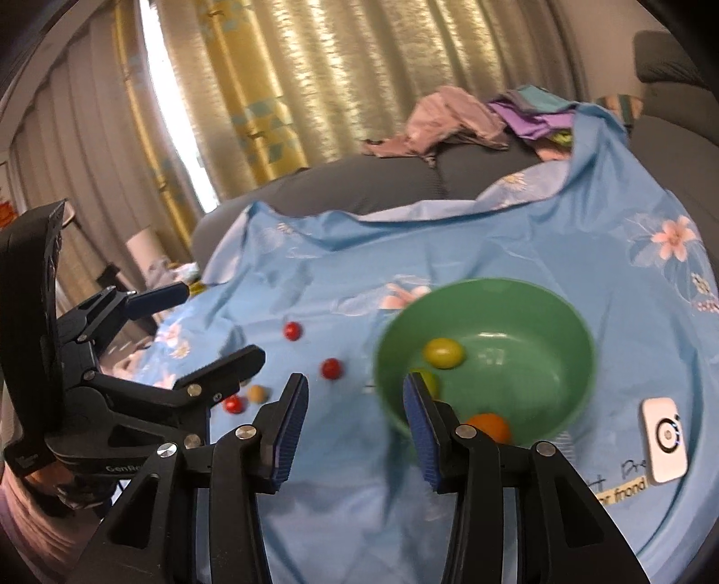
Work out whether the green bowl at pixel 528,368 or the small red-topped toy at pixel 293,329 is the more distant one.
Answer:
The small red-topped toy
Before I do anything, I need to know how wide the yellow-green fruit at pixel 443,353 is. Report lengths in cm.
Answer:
Approximately 3.4 cm
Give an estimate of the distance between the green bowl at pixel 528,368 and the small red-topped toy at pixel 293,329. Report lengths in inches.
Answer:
Approximately 13.2 in
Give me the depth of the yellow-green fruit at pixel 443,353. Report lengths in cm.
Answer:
Approximately 29.1 cm
